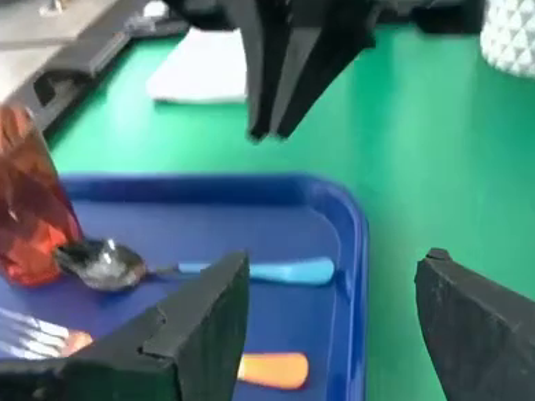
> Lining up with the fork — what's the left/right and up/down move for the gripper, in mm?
left by 203; down by 156
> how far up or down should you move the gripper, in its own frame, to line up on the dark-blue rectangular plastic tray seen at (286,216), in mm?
down by 96
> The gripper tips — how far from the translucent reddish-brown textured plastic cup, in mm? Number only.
291
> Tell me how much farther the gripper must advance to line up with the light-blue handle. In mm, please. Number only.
194
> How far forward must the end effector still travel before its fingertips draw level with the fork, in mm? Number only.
170
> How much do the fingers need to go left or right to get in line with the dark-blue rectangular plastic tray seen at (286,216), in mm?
left by 16
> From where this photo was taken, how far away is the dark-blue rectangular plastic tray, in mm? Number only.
384
